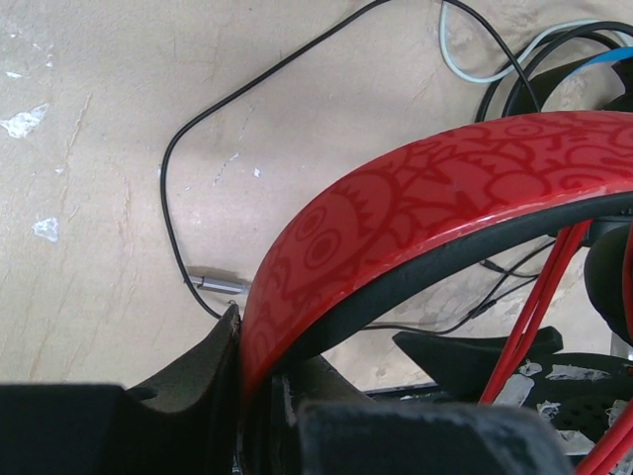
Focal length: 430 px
Tell me if the surface at (99, 133) is nearer to the camera than 20 centimeters.
No.
Quick one: depth of the surface at (362, 192)?
About 8.9 centimeters.
which is nearer, the surface at (212, 25) or the surface at (395, 309)
The surface at (212, 25).
Let me know the depth of the surface at (454, 144).
About 8.8 centimeters.
Say which is nearer to the lens: the surface at (35, 131) or the surface at (226, 295).
The surface at (35, 131).
